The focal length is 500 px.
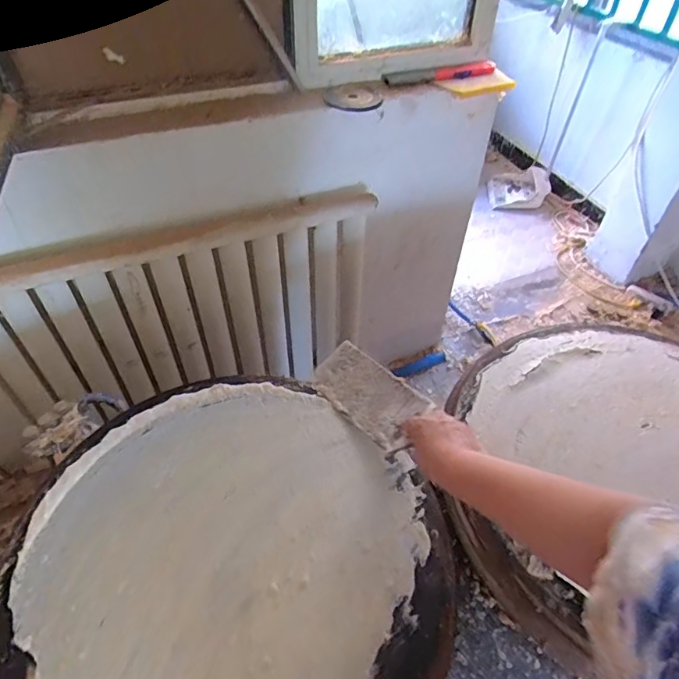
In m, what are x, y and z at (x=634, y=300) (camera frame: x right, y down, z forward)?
(1.048, -0.140, 1.767)

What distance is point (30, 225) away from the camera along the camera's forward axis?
946 millimetres

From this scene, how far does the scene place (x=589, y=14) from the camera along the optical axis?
1761mm

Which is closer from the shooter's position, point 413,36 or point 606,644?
point 606,644

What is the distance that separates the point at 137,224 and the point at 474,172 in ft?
2.687

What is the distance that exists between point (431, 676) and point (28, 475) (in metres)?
1.196

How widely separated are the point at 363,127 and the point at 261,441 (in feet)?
2.285

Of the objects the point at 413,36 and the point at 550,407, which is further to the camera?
the point at 413,36

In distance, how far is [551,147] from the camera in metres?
2.166

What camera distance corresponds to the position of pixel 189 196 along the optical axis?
1059 millimetres

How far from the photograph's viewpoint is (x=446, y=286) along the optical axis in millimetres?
1548

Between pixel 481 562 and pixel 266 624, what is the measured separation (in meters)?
0.280

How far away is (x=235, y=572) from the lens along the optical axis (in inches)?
24.76

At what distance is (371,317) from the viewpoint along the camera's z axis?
1605 millimetres

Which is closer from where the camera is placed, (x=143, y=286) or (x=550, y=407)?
(x=550, y=407)

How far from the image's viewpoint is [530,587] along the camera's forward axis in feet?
2.001

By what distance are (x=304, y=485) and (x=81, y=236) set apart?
2.283 feet

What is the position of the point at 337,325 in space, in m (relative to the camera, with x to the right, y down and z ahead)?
(-0.005, -0.037, 1.360)

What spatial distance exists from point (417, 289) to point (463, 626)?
3.181 ft

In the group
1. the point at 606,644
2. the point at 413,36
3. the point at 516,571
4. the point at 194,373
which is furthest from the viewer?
the point at 194,373

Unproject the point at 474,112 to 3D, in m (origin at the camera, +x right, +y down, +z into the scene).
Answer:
(0.302, -0.509, 1.114)

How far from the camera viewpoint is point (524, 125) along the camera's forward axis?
7.241 feet

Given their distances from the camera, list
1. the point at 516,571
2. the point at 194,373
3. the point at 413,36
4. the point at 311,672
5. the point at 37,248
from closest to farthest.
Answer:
the point at 311,672 < the point at 516,571 < the point at 37,248 < the point at 413,36 < the point at 194,373
